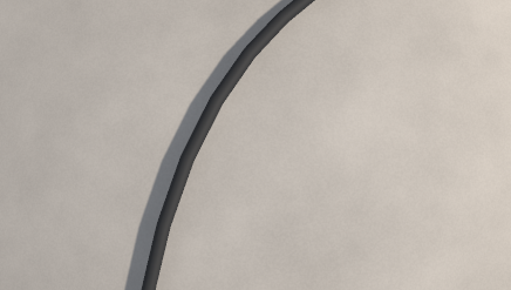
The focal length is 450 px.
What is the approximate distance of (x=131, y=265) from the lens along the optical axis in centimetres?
15.5

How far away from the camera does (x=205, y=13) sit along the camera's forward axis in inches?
6.35

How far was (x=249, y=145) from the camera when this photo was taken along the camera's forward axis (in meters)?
0.157

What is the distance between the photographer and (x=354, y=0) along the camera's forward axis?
0.524 ft

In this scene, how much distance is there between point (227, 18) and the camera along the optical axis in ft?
0.528

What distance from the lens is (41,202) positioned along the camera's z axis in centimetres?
15.8

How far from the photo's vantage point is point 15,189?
0.521 feet

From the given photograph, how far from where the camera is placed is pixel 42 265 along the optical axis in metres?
0.156

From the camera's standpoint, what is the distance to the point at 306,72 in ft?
0.519
